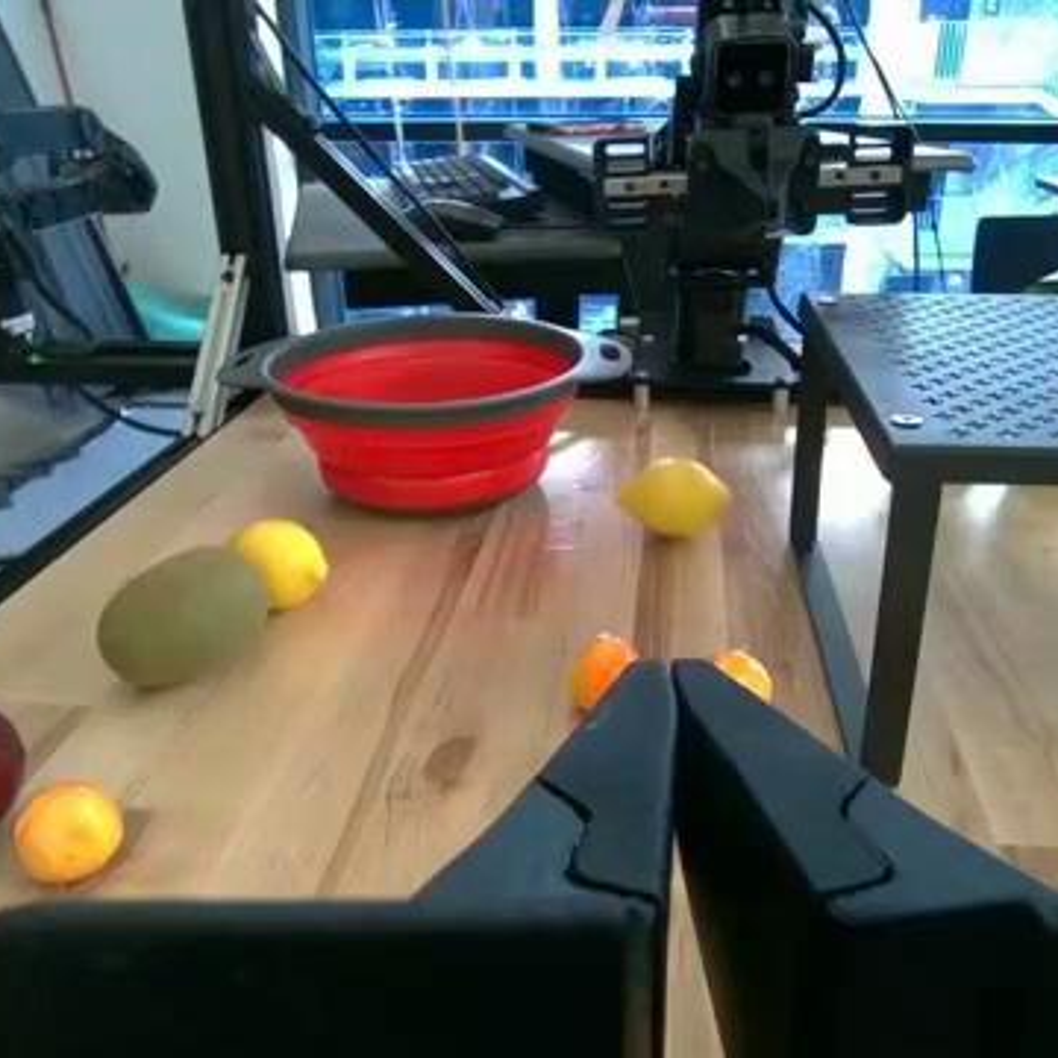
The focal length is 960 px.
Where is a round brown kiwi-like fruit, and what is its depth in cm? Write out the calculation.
Position in the image: (183, 615)
Edges: (103, 658), (261, 579)
Size in the image = √((261 - 103)² + (658 - 579)²) = 177 px
Real size ≈ 7.1 cm
Depth = focal length × real size / size in the image = 960 × 7.1 / 177 = 38.5 cm
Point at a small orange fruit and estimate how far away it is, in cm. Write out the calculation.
Position in the image: (66, 833)
Edges: (46, 788), (89, 875)
Size in the image = √((89 - 46)² + (875 - 788)²) = 97 px
Real size ≈ 3.1 cm
Depth = focal length × real size / size in the image = 960 × 3.1 / 97 = 30.7 cm
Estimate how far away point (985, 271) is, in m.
3.415
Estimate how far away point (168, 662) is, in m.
0.395
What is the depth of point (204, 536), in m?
0.540
